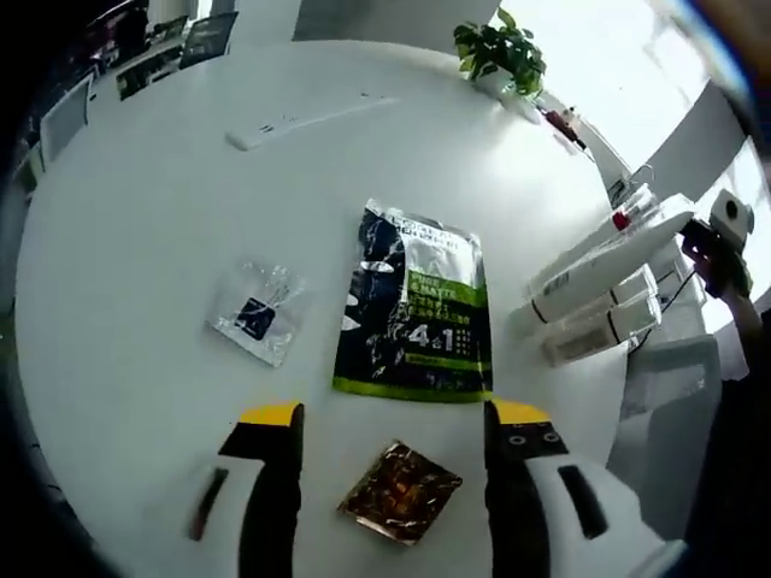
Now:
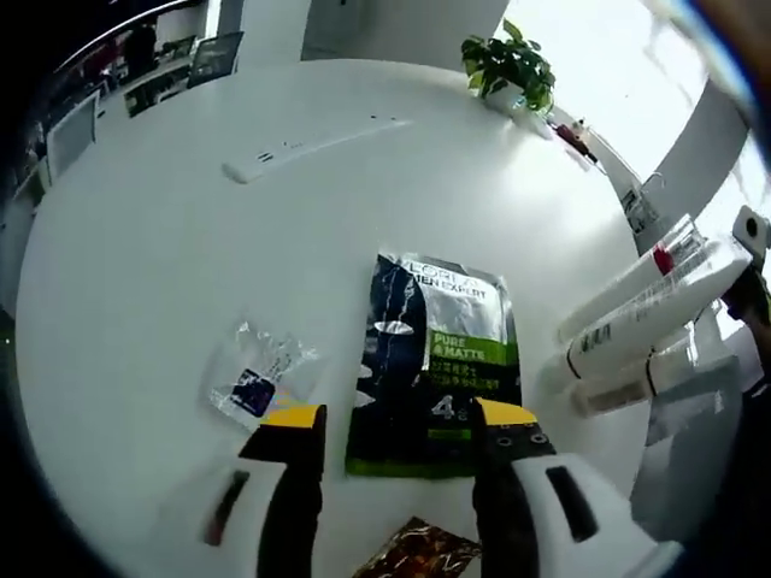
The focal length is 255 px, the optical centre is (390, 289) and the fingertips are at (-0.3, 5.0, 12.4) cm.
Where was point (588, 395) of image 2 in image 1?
[557, 343]
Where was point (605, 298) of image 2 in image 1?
[569, 255]
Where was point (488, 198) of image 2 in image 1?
[471, 170]
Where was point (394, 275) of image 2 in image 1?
[378, 225]
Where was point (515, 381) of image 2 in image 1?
[485, 322]
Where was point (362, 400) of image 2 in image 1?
[348, 324]
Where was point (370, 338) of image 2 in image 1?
[357, 274]
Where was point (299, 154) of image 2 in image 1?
[296, 126]
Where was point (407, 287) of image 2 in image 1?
[389, 235]
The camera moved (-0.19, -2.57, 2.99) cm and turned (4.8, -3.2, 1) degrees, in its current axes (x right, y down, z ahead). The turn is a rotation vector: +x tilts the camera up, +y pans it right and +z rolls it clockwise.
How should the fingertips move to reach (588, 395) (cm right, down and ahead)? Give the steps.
In image 1: (557, 343)
Lens distortion: too large to triangulate
Estimated depth: about 14.8 cm
Right of the camera: about 16.3 cm
Down from the camera: about 8.7 cm
Offset = (right, down, depth) - fingertips = (16.3, 8.7, 14.8) - (-0.3, 5.0, 12.4) = (16.6, 3.7, 2.4) cm
Would closing now pinch that exact spot? no
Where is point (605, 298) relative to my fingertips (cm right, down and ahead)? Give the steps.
In image 1: (569, 255)
Lens distortion: too large to triangulate
Estimated depth: about 15.9 cm
Right of the camera: about 18.3 cm
Down from the camera: about 0.7 cm
Offset = (right, down, depth) - fingertips = (18.3, 0.7, 15.9) - (-0.3, 5.0, 12.4) = (18.6, -4.3, 3.5) cm
Would closing now pinch that exact spot? no
